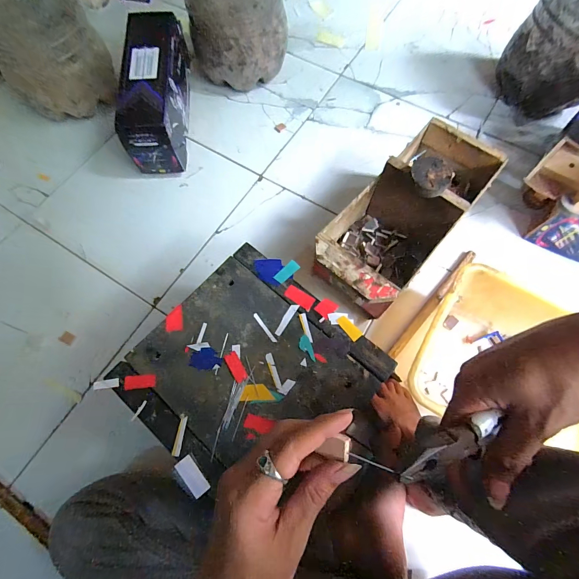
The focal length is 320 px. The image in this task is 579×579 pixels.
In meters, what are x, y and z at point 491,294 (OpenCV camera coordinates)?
(0.366, 0.009, 0.579)

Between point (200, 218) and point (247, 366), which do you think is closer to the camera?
point (247, 366)

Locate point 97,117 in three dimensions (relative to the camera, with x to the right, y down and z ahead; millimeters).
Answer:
(-492, -439, 817)

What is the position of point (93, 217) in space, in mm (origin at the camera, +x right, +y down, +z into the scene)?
(-440, -161, 710)

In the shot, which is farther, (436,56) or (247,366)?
(436,56)

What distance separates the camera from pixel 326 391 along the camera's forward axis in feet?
1.32

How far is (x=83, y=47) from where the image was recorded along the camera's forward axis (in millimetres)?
717

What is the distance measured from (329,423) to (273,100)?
87.0 cm

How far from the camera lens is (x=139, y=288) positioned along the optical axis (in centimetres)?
66.6

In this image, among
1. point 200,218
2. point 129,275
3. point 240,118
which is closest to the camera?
point 129,275

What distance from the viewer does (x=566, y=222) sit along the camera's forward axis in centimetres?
61.6

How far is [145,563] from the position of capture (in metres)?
0.39

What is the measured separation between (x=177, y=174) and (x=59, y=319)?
1.342 feet

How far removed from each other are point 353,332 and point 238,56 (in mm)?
703

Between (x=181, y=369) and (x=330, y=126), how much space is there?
0.70m

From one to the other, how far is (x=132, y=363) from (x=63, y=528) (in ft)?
0.83

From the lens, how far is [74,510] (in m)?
0.43

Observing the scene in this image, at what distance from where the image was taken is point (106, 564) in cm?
39.1

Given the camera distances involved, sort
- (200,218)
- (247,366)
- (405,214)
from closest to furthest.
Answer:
(247,366) → (405,214) → (200,218)

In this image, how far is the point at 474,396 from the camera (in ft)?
0.76

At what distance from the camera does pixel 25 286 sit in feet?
2.10

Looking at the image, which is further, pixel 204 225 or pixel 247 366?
pixel 204 225

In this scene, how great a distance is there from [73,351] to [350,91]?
905 millimetres
